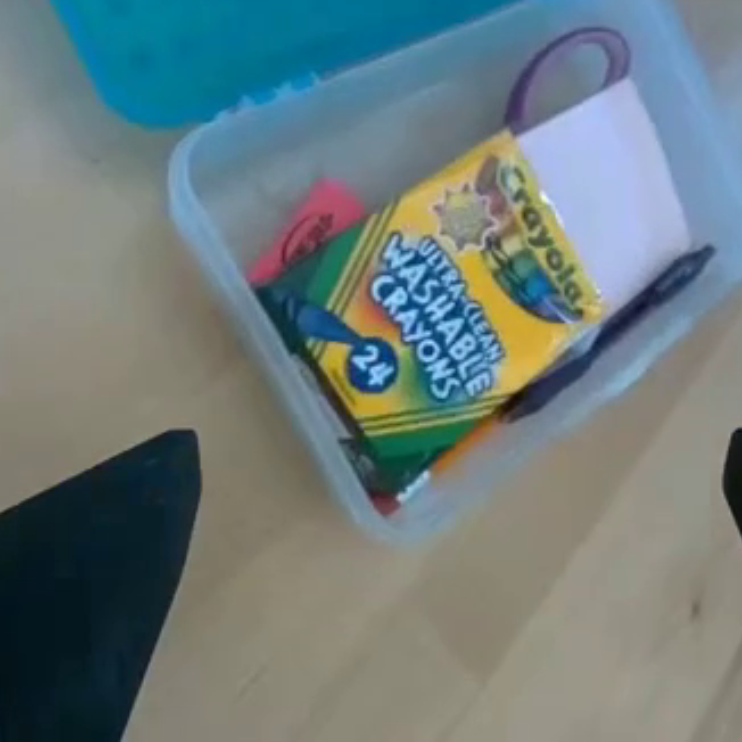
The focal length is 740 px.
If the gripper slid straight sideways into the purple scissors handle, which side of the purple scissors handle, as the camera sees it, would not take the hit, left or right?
right
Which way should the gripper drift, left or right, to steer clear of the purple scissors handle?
left
